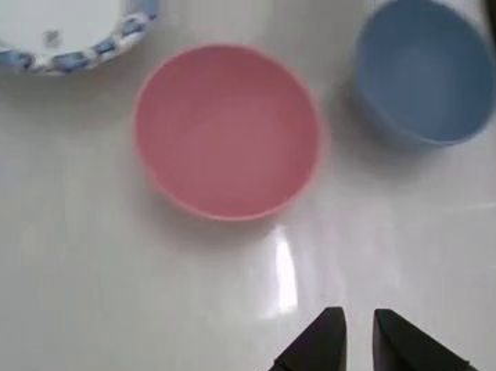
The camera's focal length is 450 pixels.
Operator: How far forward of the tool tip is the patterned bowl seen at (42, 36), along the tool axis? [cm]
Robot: Roughly 33.1 cm.
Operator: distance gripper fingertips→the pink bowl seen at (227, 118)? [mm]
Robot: Roughly 346 mm.
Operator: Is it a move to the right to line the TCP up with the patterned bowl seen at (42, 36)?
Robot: No.
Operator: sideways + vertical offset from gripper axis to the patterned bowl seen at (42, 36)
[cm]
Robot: Left: 24.4 cm and up: 9.4 cm.
